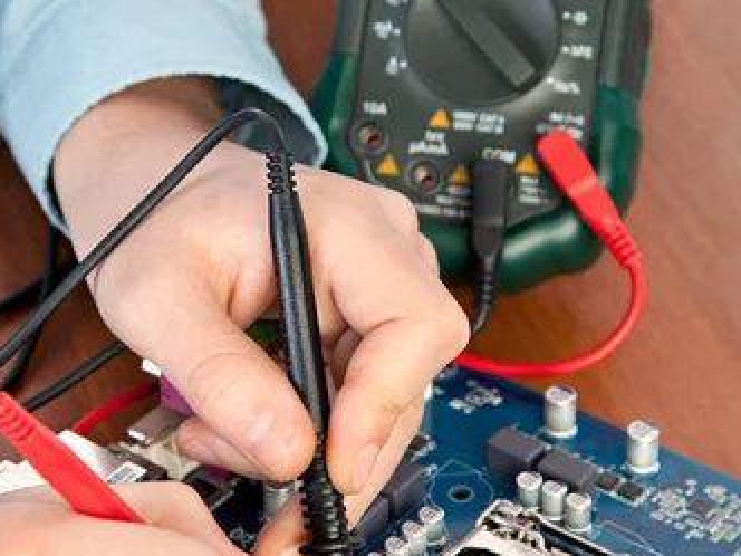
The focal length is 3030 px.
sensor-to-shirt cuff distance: 827 millimetres
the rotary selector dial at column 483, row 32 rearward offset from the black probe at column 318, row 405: 133 millimetres
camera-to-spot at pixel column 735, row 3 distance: 959 millimetres
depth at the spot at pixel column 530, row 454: 765 millimetres
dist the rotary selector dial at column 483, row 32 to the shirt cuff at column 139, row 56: 94 millimetres
